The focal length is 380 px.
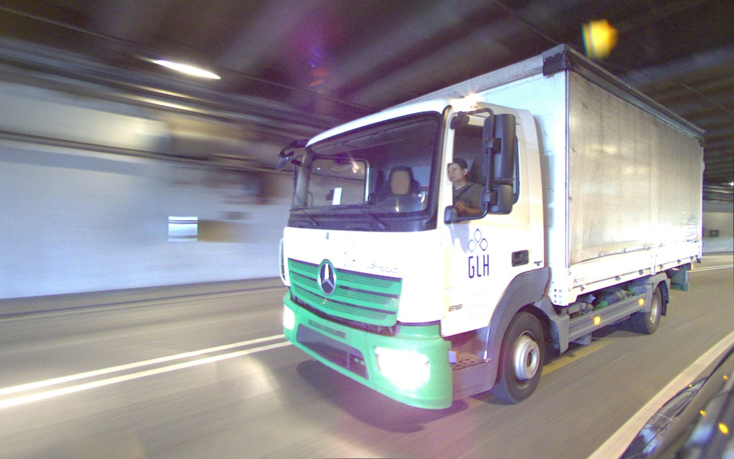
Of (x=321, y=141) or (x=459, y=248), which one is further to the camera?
(x=321, y=141)

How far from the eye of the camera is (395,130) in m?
3.34

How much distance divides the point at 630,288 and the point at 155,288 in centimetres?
862

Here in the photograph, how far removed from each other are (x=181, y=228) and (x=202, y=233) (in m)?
0.51

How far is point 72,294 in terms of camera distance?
24.2 ft

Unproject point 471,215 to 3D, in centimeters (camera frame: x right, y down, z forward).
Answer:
(83, -7, 288)

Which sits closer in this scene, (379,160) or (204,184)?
(379,160)

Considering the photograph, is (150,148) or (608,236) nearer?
(608,236)

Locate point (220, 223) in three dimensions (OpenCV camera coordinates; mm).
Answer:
(-3560, -46, 9515)

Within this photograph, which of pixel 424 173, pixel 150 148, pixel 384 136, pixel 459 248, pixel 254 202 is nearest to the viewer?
pixel 459 248

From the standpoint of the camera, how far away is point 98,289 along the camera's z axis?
311 inches

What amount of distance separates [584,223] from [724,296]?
7984 millimetres

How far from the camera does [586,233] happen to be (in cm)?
364

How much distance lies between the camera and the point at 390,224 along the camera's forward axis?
120 inches

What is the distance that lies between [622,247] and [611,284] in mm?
862

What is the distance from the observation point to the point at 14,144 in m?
7.10

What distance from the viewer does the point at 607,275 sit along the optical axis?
13.1 ft

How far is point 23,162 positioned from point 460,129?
330 inches

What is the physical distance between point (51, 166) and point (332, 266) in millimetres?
7046

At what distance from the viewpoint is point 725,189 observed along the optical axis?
25.5 m

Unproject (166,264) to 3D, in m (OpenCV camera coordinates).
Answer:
(-4.50, 0.87, 8.74)

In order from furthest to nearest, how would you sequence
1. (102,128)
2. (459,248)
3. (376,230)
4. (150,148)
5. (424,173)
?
1. (150,148)
2. (102,128)
3. (424,173)
4. (376,230)
5. (459,248)

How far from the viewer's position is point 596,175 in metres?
3.78
